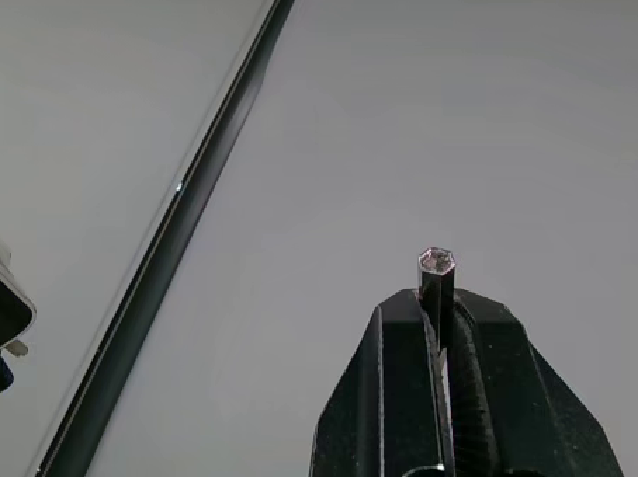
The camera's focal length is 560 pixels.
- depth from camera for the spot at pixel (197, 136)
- 0.91m
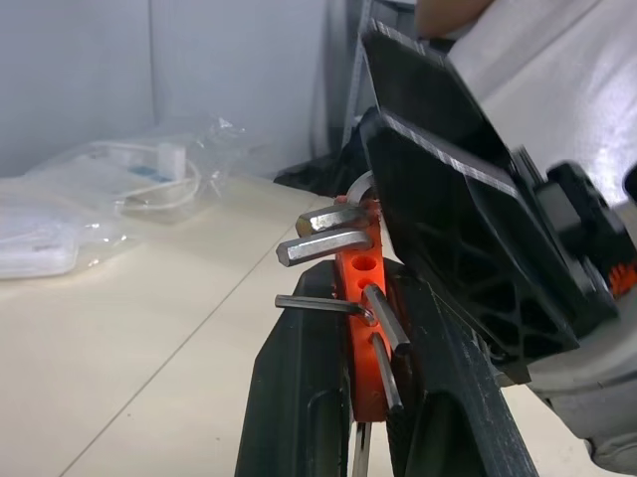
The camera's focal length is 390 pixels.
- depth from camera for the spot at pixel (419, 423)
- 0.06m
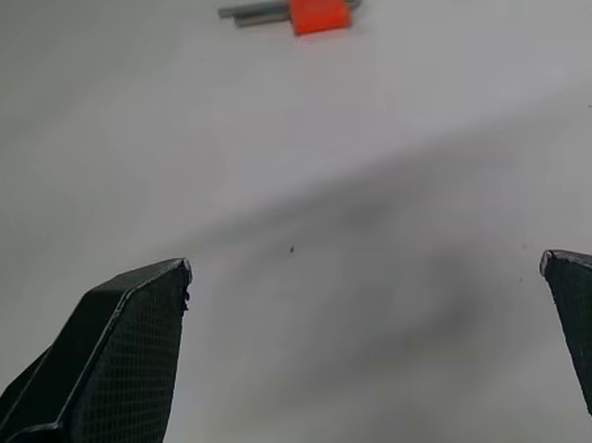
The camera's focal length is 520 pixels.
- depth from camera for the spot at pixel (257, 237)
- 0.21m
